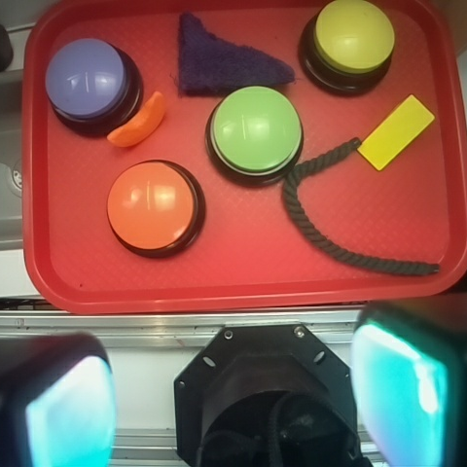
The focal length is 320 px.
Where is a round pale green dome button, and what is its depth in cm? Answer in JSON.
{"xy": [254, 129], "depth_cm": 26.2}
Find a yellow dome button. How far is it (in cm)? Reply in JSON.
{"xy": [354, 37], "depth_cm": 26.1}
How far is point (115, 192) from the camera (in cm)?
26.3
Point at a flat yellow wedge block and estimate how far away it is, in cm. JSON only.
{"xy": [397, 131], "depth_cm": 28.2}
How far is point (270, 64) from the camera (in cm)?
27.1
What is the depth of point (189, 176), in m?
0.278
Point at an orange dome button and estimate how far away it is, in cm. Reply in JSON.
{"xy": [153, 203], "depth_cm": 26.2}
